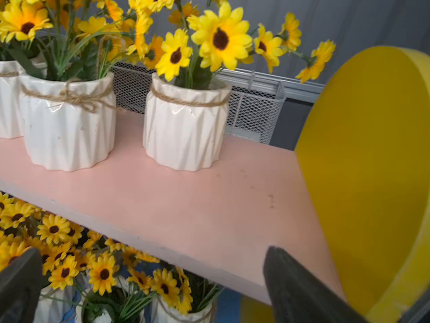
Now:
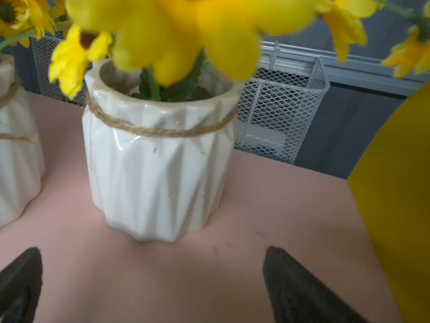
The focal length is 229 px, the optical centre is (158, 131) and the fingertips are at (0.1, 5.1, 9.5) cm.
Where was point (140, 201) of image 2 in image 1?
[180, 142]
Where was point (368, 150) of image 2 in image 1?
[303, 131]
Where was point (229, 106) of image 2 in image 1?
[225, 94]
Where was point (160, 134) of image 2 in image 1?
[194, 104]
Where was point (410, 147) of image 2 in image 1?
[317, 123]
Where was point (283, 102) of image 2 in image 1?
[256, 108]
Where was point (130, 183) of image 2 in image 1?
[176, 132]
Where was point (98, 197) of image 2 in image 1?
[153, 147]
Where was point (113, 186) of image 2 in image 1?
[165, 136]
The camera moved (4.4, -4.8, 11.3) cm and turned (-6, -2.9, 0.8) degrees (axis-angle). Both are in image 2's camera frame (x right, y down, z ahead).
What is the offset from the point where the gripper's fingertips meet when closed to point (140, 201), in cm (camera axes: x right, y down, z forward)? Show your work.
Same point in image 1: (180, 142)
Lens distortion: small
Corrected for the turn = (180, 142) rotated by (6, 2.9, -0.8) degrees = (192, 118)
Shift in y = 118 - 201 = -83 px
Pixels from centre = 118 - 131 = -13 px
Depth = (focal length * move down - pixels from centre * move ahead) / shift = (229 * (-4.8) - (-13) * 11.3) / (-83) = (-1099.2 - (-146.9)) / (-83) = -952.3 / (-83) = 11.5 cm
Right of the camera ~ -0.9 cm
Down from the camera ~ 3.3 cm
From the fingertips = (right, down, depth) - fingertips = (-0.9, 3.3, 11.5) - (0.1, 5.1, 9.5) = (-1.0, -1.8, 2.0) cm
Is that point where the fingertips would close? no
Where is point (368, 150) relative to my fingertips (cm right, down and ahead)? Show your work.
Same point in image 1: (303, 131)
Lens distortion: small
Corrected for the turn = (303, 131) rotated by (6, 2.9, -0.8) degrees = (321, 104)
Shift in x = 321 - 368 = -47 px
Pixels from centre = 321 - 158 = 163 px
Depth = (focal length * move right - pixels from centre * move ahead) / shift = (229 * 4.4 - 163 * 11.3) / (-47) = (1007.6 - 1841.9) / (-47) = -834.3 / (-47) = 17.8 cm
Right of the camera = (x - centre x) * depth / focal length = (368 - 158) * 17.8 / 229 = 16.3 cm
Down from the camera = (y - centre y) * depth / focal length = (150 - 131) * 17.8 / 229 = 1.5 cm
From the fingertips = (right, down, depth) - fingertips = (16.3, 1.5, 17.8) - (0.1, 5.1, 9.5) = (16.2, -3.6, 8.3) cm
Is that point where the fingertips would close? no
